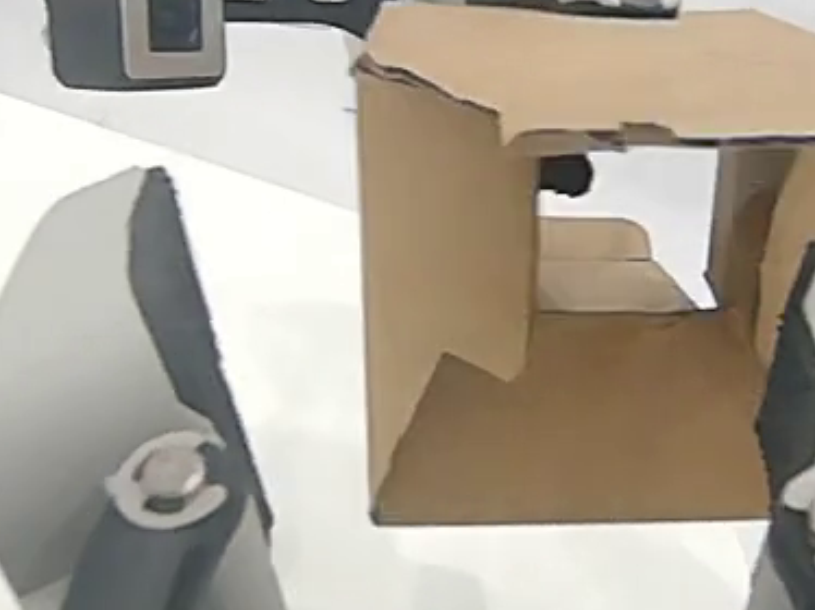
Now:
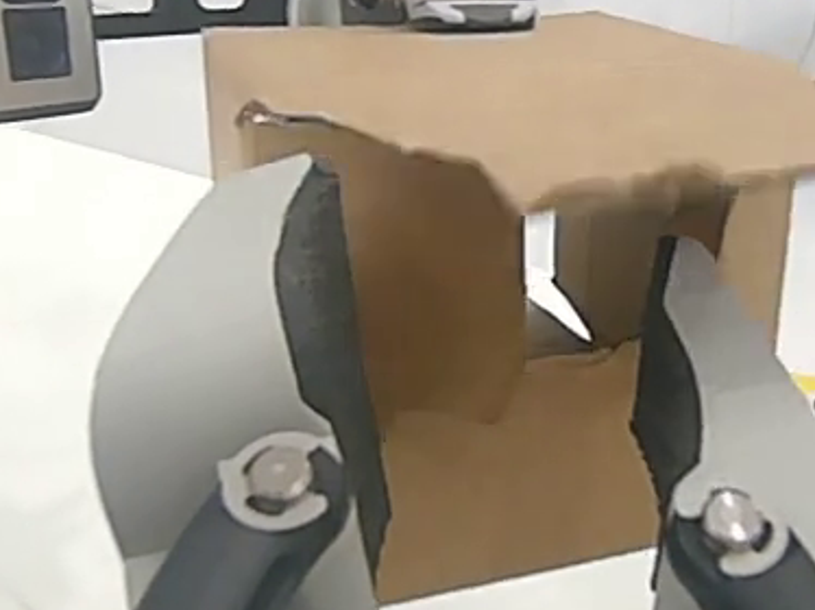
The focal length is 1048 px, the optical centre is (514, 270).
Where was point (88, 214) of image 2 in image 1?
hidden
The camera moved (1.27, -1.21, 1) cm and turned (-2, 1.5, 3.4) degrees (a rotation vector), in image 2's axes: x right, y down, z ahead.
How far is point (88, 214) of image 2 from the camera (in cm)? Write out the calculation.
In image 1: hidden, so can't triangulate
Estimated depth ≈ 57.4 cm
